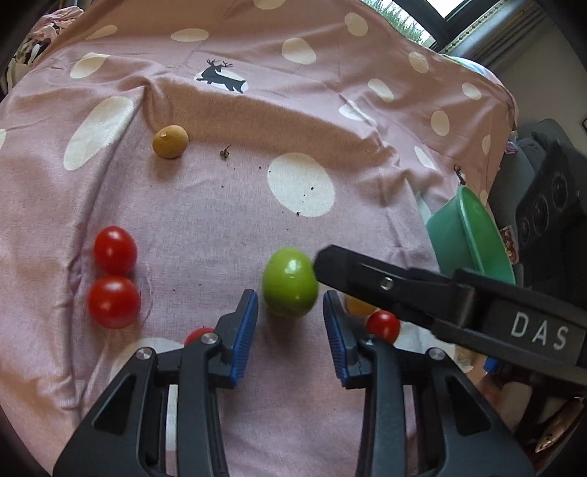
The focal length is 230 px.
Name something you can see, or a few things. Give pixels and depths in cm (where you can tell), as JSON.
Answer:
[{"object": "green bowl", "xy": [473, 235]}, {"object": "green fruit", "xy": [290, 281], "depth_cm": 11.3}, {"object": "tan round fruit", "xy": [170, 141], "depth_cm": 13.3}, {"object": "pink dotted cloth", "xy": [228, 206], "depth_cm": 15.5}]

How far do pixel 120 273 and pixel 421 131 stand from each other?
0.588 meters

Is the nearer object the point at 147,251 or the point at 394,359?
the point at 394,359

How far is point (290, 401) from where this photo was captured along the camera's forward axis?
0.114m

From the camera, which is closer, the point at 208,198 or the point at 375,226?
the point at 208,198

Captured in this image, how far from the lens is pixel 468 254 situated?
155 millimetres

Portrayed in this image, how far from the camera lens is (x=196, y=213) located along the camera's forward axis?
141 mm

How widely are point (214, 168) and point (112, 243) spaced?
10.0 centimetres

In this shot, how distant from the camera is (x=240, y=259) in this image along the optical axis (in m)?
0.143

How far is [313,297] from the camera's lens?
0.383 feet

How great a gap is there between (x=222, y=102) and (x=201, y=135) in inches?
1.35

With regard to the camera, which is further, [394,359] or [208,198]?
[208,198]

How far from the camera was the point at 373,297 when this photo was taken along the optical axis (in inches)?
3.44

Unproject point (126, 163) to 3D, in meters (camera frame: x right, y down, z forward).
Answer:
(-0.117, -0.053, 0.118)

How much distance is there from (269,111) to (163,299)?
17.4 cm

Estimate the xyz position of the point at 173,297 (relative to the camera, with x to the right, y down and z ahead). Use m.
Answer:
(-0.070, 0.033, 0.114)

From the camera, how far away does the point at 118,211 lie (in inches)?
4.38

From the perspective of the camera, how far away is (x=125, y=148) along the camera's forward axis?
0.115 meters
